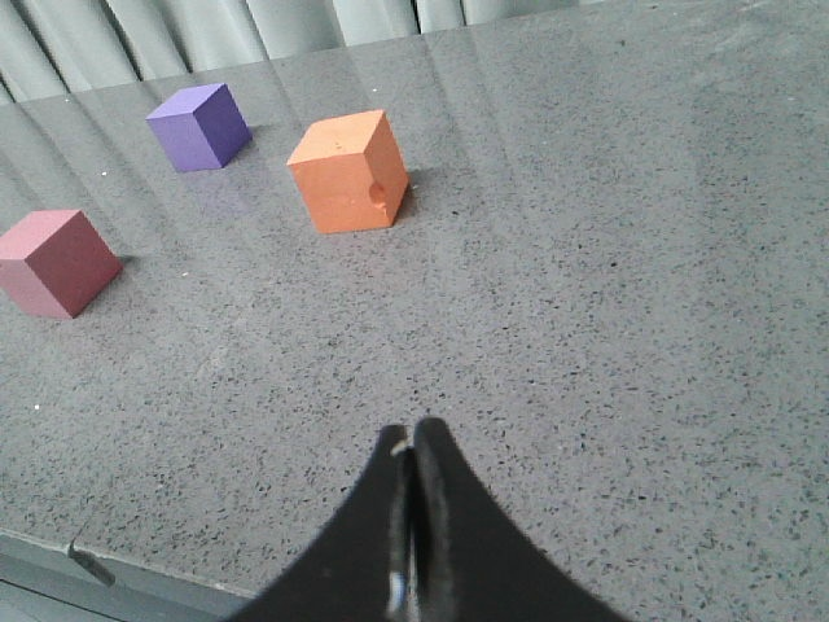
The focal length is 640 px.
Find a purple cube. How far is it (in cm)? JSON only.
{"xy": [201, 126], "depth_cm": 59.5}
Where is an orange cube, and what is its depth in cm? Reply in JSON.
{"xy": [350, 171], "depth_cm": 43.2}
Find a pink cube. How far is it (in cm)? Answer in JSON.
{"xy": [56, 262], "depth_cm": 47.0}
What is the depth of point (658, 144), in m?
0.436
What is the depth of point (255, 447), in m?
0.334
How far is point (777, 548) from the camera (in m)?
0.227
